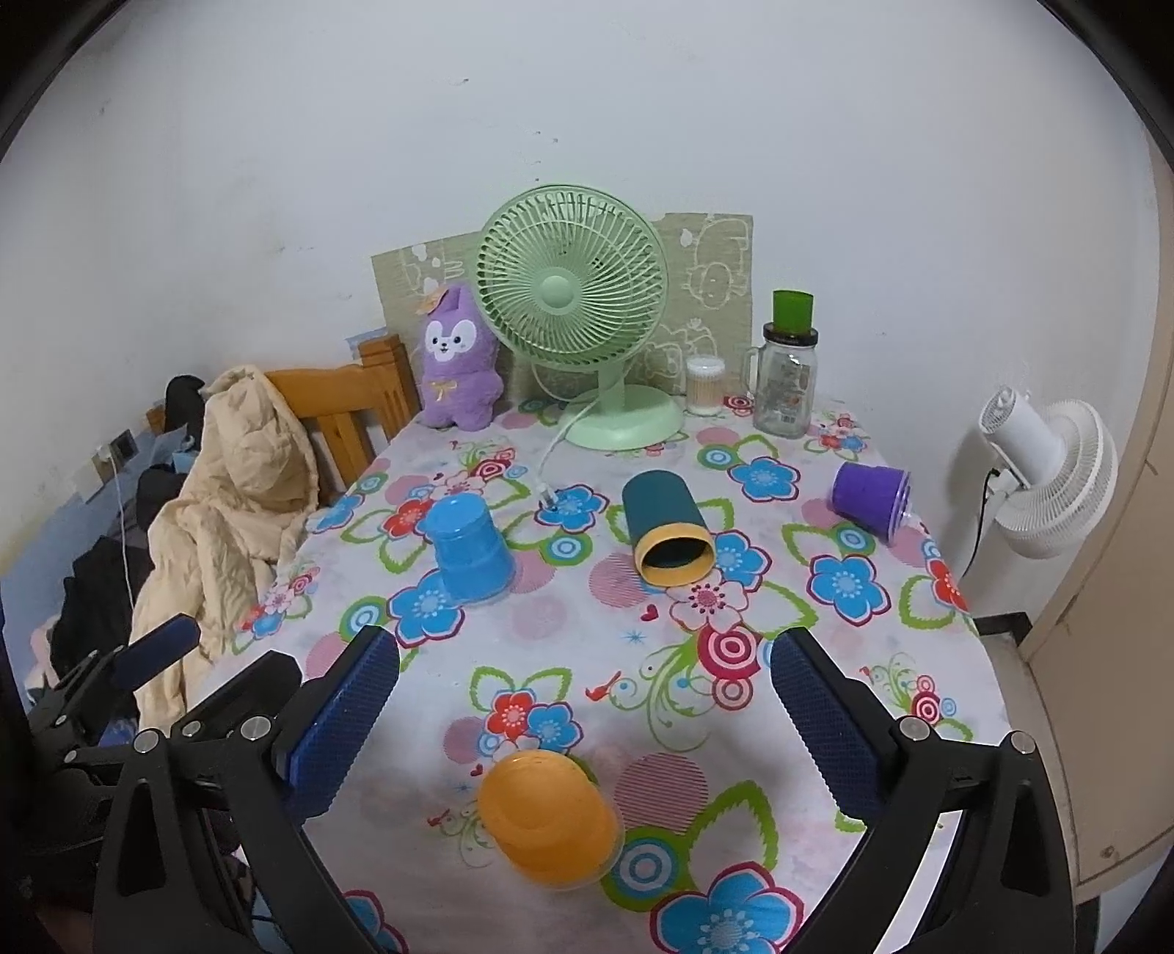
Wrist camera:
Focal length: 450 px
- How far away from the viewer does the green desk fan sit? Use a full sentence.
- The green desk fan is at a depth of 0.427m.
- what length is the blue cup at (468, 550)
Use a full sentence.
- The overall length of the blue cup at (468, 550) works out to 0.093m.
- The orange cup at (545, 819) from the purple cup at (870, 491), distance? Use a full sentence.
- Going straight from the orange cup at (545, 819) to the purple cup at (870, 491) covers 0.385m.
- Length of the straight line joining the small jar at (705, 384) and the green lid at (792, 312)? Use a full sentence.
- In the real scene, the small jar and the green lid are separated by 0.167m, point to point.
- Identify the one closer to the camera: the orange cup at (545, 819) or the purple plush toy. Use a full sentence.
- Between the orange cup at (545, 819) and the purple plush toy, the one that comes first in depth is the orange cup.
